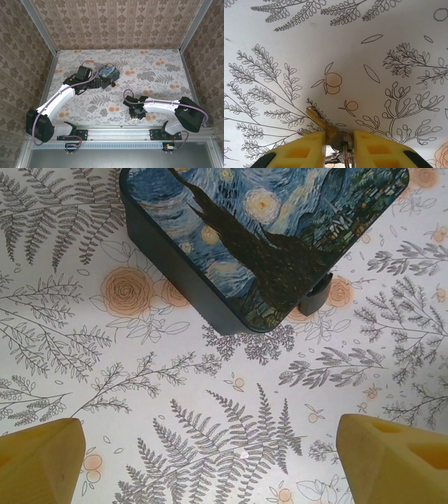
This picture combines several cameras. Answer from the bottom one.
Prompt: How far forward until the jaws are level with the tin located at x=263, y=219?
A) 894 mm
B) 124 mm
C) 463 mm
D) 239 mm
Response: B) 124 mm

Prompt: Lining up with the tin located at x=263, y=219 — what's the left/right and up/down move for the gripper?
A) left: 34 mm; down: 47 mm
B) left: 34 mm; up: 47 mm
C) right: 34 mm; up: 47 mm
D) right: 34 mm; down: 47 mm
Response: C) right: 34 mm; up: 47 mm

